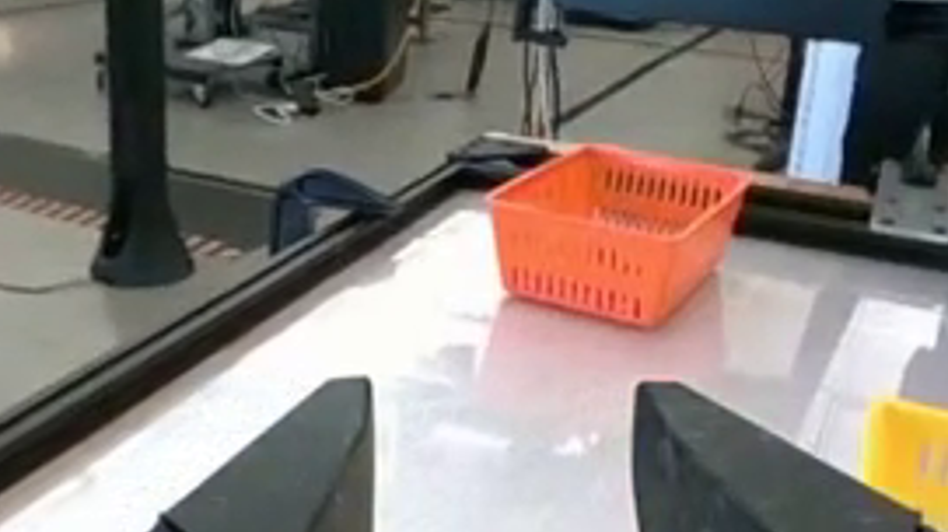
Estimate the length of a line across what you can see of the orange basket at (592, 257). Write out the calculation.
Real span ≈ 13.0 cm
Edge pixels: (492, 213), (719, 253)
Span in the image = √((719 − 492)² + (253 − 213)²) = 230 px
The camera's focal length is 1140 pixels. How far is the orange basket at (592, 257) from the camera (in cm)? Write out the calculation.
Distance from the camera = focal length × real span ÷ span in the image = 1140 × 13.0 ÷ 230 = 64.4 cm
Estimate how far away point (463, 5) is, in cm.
655.6
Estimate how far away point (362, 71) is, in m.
5.318
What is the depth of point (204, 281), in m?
2.994
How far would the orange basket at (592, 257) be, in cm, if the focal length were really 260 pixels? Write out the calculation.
Distance from the camera = focal length × real span ÷ span in the image = 260 × 13.0 ÷ 230 = 14.7 cm
